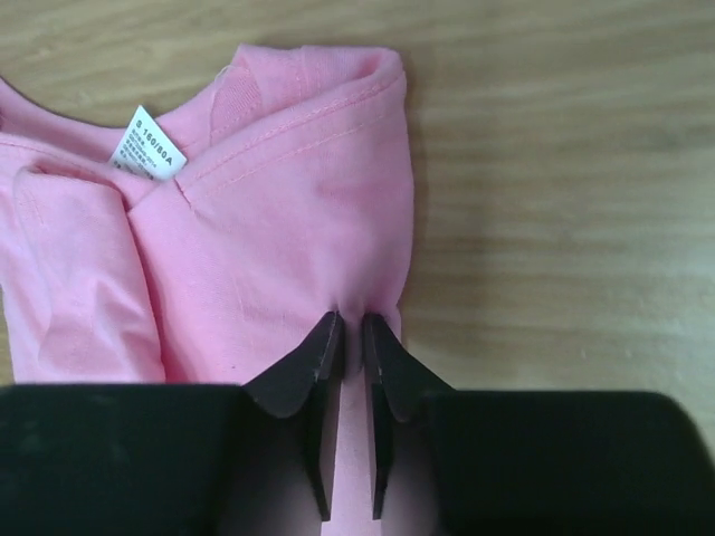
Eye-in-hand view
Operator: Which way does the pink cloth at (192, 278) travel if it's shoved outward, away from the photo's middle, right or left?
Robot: left
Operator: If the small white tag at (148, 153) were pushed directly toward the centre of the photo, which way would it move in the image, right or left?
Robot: right
